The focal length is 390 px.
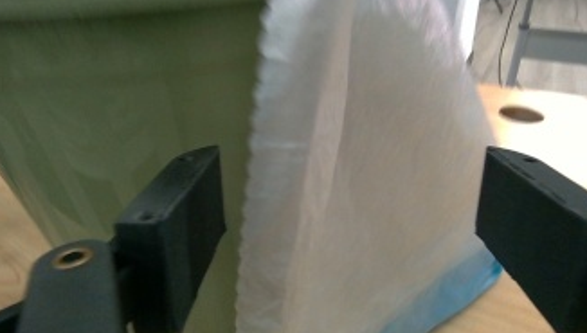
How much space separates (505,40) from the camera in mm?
2408

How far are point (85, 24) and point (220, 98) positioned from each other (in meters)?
0.045

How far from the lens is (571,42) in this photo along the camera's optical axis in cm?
151.8

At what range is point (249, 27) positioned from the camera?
0.123 m

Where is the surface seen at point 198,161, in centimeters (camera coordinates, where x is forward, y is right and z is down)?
(9.2, -2.2, -0.1)

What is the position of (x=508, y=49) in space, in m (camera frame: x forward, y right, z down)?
(2.491, 1.438, -0.781)

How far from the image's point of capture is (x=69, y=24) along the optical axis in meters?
0.116

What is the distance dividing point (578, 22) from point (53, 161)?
3815 mm

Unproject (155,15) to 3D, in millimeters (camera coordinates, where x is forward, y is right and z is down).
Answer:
(115, -40, -45)

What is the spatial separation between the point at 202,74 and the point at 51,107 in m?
0.051

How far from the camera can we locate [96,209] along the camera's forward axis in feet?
0.507

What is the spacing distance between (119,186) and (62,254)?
0.284 ft

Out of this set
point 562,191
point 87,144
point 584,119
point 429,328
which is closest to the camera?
point 562,191

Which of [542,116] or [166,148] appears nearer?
[166,148]

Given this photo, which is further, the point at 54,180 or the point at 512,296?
the point at 512,296

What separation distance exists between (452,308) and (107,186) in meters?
0.195

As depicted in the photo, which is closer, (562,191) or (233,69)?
(562,191)

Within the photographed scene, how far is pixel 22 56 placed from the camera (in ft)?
0.402

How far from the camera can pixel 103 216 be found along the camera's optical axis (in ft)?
0.513

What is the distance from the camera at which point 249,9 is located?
119mm

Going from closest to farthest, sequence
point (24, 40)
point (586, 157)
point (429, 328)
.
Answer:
point (24, 40), point (429, 328), point (586, 157)

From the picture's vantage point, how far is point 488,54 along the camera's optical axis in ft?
7.893

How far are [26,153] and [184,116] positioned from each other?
62 mm
